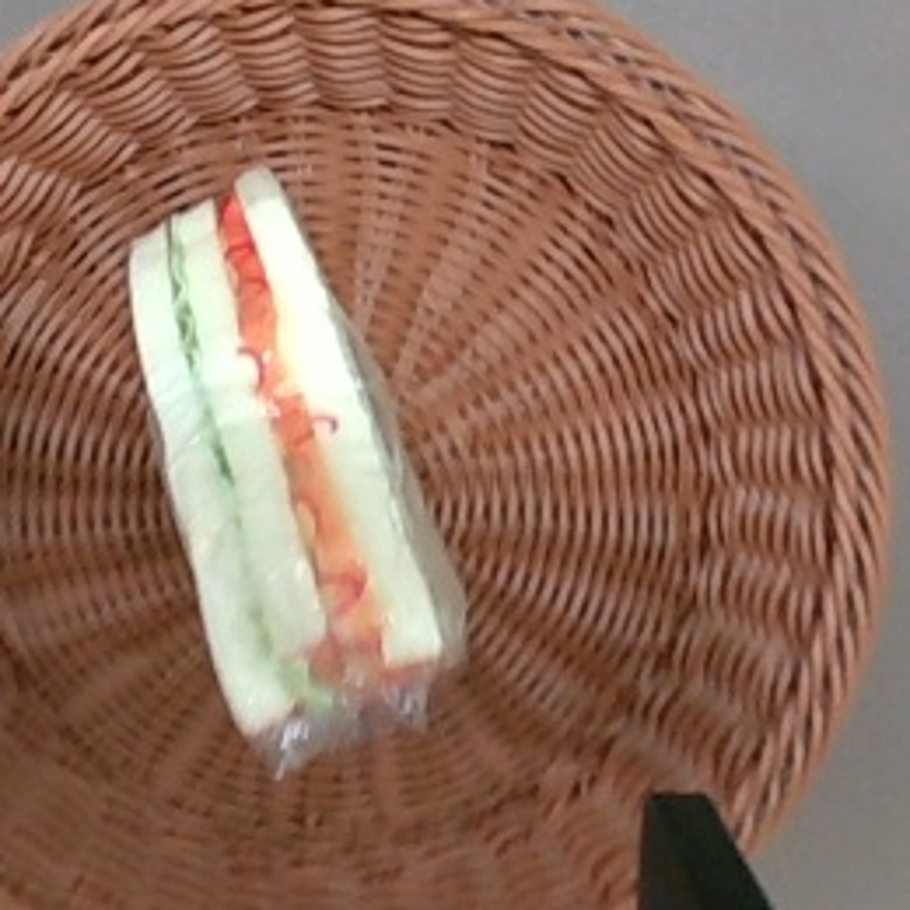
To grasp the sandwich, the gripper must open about 5 cm.
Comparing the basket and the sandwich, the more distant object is the basket.
